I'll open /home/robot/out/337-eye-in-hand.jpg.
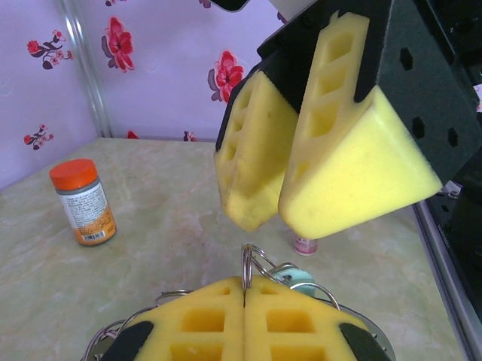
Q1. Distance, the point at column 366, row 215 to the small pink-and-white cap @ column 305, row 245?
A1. Approximately 285 millimeters.

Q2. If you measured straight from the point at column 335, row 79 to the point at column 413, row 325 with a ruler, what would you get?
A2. Approximately 284 millimeters.

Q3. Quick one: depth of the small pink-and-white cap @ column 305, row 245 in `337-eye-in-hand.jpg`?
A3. Approximately 353 millimeters.

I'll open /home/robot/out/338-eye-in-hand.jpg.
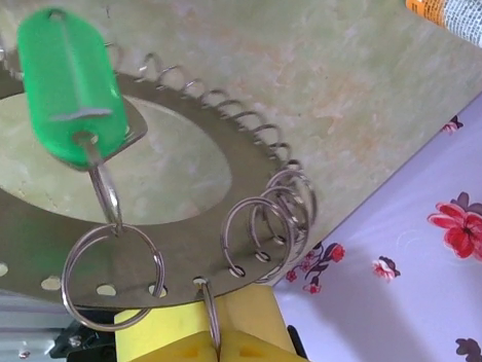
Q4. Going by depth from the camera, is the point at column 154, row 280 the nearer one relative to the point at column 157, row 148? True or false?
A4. True.

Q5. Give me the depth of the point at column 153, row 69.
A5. Approximately 264 millimeters.

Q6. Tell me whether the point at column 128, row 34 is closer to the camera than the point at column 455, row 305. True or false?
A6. True.

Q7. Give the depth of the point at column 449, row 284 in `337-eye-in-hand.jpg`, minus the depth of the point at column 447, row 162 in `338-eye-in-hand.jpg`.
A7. -397 millimeters.

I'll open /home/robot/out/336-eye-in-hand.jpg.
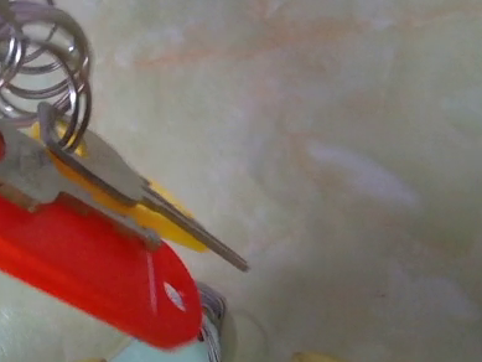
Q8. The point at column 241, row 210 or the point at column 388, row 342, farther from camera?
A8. The point at column 241, row 210.

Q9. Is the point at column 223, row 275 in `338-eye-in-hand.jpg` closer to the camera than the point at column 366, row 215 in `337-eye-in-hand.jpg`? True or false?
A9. False.

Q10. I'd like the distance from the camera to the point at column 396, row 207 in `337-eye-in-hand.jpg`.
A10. Approximately 78 millimeters.

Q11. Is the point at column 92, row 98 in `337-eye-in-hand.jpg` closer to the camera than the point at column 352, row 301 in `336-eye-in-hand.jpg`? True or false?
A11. False.

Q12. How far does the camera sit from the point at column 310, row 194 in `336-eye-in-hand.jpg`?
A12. Approximately 122 millimeters.

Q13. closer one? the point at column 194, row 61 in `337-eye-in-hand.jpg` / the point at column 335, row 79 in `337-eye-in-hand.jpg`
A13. The point at column 335, row 79 in `337-eye-in-hand.jpg`.

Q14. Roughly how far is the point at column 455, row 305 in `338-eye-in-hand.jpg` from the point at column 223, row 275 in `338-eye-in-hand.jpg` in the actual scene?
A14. Approximately 646 millimeters.

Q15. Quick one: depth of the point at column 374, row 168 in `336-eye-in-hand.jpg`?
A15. Approximately 116 millimeters.

